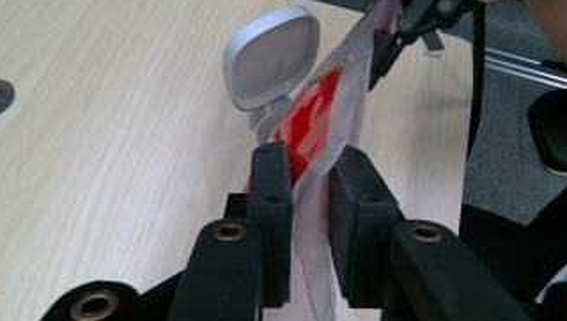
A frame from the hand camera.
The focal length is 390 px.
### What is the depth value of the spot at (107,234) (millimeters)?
About 362 mm from the camera.

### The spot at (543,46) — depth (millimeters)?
It's 1319 mm away.

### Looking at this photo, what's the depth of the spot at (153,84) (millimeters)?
Its depth is about 436 mm.

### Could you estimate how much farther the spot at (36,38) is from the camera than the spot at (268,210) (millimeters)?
Around 371 mm deeper.

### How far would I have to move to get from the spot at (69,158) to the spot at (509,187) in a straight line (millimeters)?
I'd say 1126 mm.

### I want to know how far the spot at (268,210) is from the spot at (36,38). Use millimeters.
It comes to 494 mm.

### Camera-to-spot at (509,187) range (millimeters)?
1103 mm, roughly.

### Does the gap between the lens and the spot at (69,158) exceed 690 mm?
Nope

